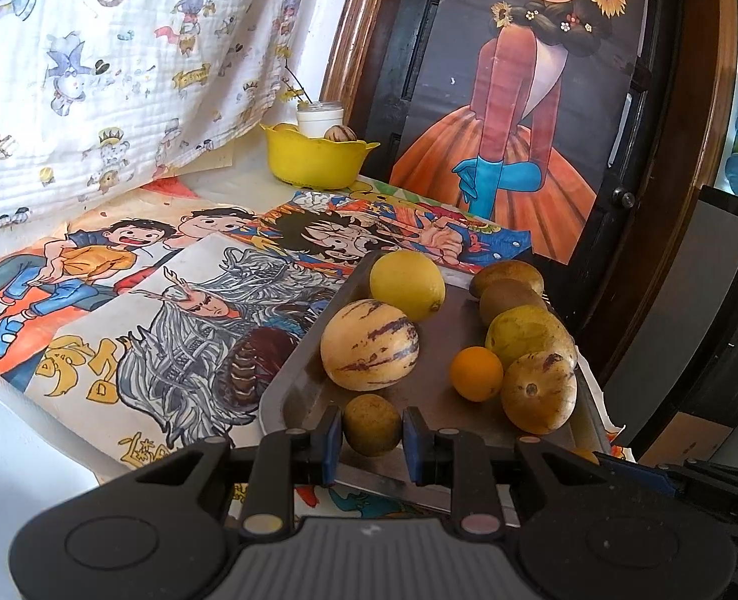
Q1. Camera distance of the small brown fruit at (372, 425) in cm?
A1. roughly 13.1 cm

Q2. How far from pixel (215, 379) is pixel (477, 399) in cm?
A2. roughly 15.2 cm

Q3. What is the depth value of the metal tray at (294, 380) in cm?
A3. roughly 18.2 cm

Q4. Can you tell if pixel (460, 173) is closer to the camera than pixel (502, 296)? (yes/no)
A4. no

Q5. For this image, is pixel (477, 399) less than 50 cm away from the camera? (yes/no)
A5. yes

